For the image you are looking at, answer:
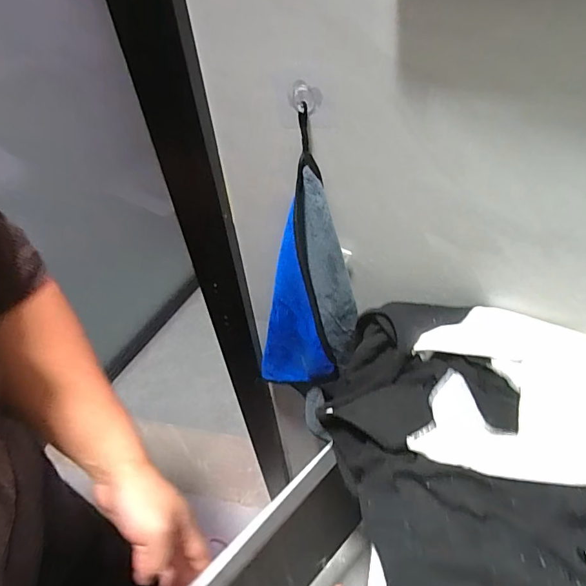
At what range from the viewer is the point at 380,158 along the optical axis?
358 mm

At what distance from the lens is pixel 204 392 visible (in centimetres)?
136.4

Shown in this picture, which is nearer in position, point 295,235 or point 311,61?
point 311,61

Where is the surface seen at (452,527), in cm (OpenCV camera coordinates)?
(12.0, 17.7, 30.8)

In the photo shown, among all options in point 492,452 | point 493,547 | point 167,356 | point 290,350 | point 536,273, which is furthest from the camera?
point 167,356

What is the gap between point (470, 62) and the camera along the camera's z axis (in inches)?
11.27

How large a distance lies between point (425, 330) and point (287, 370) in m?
0.215

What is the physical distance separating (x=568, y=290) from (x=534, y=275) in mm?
38

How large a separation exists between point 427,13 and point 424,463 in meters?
0.323

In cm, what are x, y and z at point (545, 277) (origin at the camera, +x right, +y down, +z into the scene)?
(24.3, -1.4, 39.4)

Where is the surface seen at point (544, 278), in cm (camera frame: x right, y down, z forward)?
(24.3, -1.4, 39.5)

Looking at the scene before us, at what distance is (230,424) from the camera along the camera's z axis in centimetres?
126.0

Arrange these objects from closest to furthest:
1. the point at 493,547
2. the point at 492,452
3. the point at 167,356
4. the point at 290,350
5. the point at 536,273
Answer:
the point at 493,547, the point at 492,452, the point at 536,273, the point at 290,350, the point at 167,356

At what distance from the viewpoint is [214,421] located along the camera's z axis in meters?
1.271

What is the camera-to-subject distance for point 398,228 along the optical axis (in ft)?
1.328

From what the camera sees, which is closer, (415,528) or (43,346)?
(415,528)

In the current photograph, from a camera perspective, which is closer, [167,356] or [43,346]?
[43,346]

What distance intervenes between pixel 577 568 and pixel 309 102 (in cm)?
41.5

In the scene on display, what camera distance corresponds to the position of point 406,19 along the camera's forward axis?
27.6cm

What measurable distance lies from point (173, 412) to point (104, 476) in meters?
1.002

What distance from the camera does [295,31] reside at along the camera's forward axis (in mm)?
299

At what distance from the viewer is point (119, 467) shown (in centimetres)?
36.4

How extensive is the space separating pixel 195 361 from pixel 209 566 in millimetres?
1088
